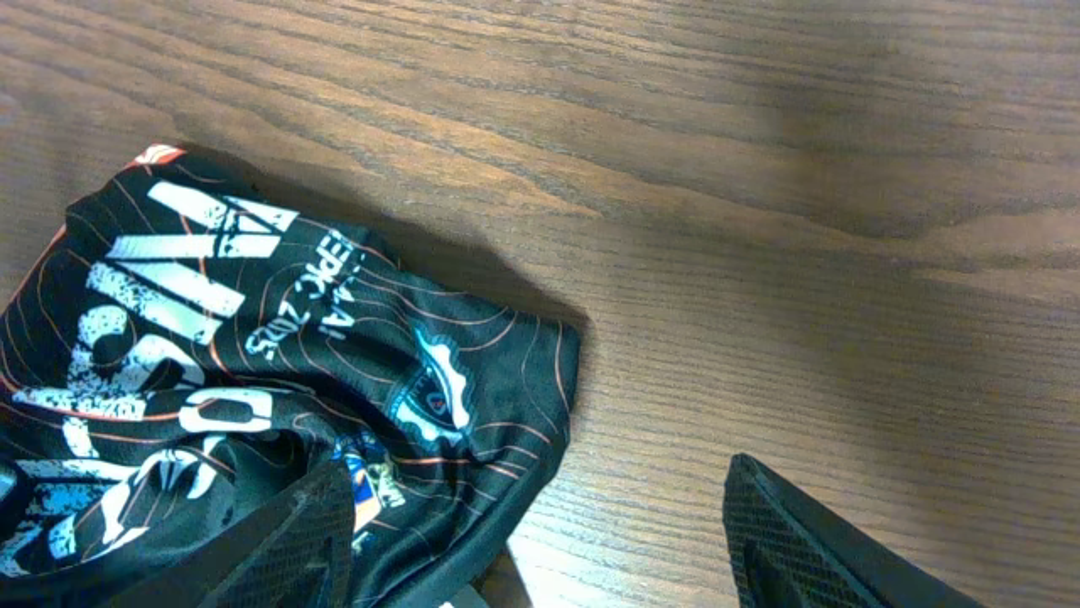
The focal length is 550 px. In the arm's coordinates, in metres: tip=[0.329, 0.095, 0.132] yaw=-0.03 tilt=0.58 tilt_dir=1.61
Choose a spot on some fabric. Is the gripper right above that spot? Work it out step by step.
Fabric: pixel (230, 353)
Going straight down, the gripper lands at: (549, 441)
Offset right in the image ≈ -0.123 m
Offset up in the image ≈ 0.031 m
Image right, in the arm's axes = (cos(yaw), sin(yaw)) = (cos(-0.03), sin(-0.03)) = (1.000, -0.030)
Image up, in the arm's axes = (-sin(yaw), cos(yaw)) = (0.030, 1.000)
Move = offset right · image right + offset up · image up = -0.123 · (1.000, -0.030) + 0.031 · (0.030, 1.000) = (-0.122, 0.035) m
Target = tip + move = (0.329, 0.095) + (-0.122, 0.035) = (0.207, 0.130) m
Length of the move = √((-0.122)² + 0.035²) = 0.127 m
Lined up (within 0.02 m)? 0.127 ≥ 0.02, so no
